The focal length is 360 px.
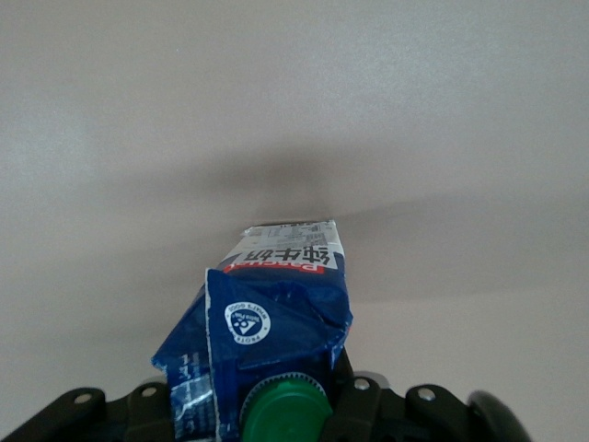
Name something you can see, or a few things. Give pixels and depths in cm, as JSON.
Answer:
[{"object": "green cap", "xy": [287, 414], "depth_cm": 11.0}]

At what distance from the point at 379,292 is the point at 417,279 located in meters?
0.034

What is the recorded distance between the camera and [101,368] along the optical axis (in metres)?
0.358

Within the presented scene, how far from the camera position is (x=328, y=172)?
0.937 ft

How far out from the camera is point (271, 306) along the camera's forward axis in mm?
133

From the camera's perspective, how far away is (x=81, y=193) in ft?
1.010

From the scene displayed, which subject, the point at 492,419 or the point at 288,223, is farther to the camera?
the point at 288,223

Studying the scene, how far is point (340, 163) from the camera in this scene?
0.283 metres

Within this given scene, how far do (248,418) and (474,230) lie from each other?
0.246 m

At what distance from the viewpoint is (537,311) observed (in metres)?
0.304

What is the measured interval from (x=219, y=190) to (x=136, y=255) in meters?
0.101

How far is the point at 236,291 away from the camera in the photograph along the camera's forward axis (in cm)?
13.3

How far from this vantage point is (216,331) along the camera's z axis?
12.3cm

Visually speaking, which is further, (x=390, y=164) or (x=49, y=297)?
(x=49, y=297)

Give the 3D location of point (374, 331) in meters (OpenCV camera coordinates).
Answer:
(0.070, 0.098, 0.321)

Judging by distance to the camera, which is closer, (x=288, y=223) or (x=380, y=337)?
(x=288, y=223)

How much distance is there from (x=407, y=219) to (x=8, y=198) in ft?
1.145

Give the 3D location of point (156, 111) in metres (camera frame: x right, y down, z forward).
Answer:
(-0.112, -0.088, 0.283)
